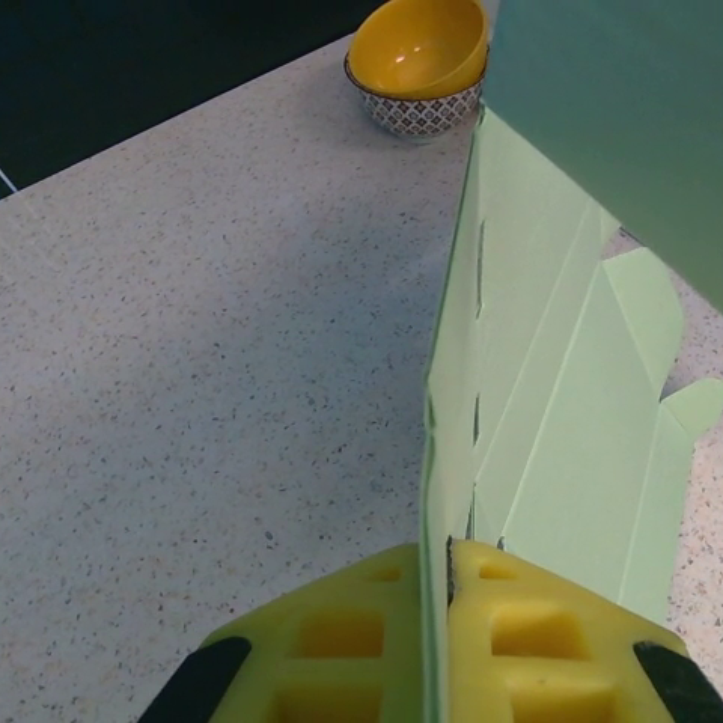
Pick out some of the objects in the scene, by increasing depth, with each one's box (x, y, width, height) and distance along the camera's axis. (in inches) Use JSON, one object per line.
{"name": "black white patterned bowl", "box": [345, 56, 140, 86], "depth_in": 17.8}
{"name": "yellow bowl", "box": [349, 0, 139, 99], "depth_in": 19.1}

